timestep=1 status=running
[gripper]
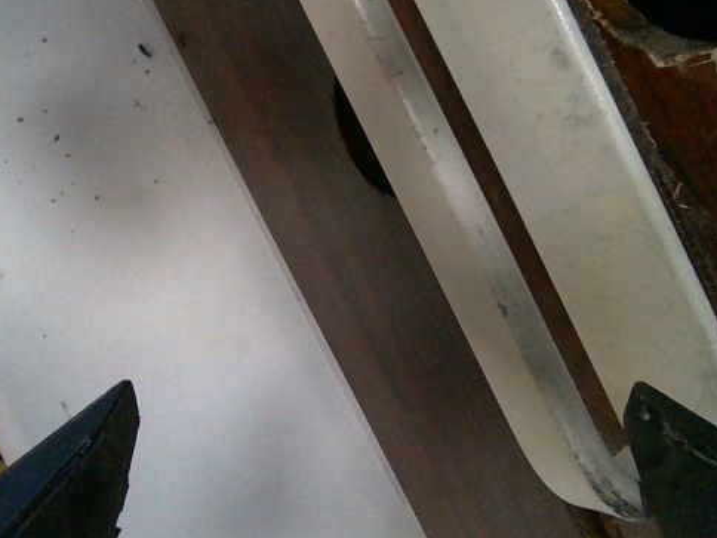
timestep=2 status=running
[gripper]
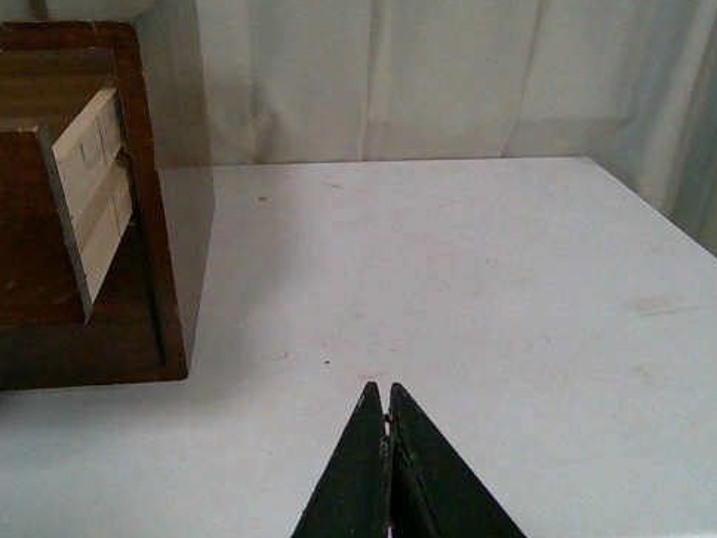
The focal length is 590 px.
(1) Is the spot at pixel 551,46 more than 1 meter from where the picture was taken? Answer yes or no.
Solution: No.
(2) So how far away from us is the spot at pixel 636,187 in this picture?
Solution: 0.710 meters.
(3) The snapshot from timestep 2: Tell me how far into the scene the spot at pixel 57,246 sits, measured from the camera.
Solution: 0.204 meters.
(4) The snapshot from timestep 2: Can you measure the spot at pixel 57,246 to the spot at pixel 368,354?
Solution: 0.243 meters.
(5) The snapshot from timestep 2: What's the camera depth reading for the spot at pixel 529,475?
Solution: 0.329 meters.
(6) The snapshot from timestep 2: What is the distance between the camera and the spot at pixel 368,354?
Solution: 0.408 meters.
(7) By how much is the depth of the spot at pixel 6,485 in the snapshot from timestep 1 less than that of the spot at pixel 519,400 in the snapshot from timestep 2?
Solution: 0.308 meters.
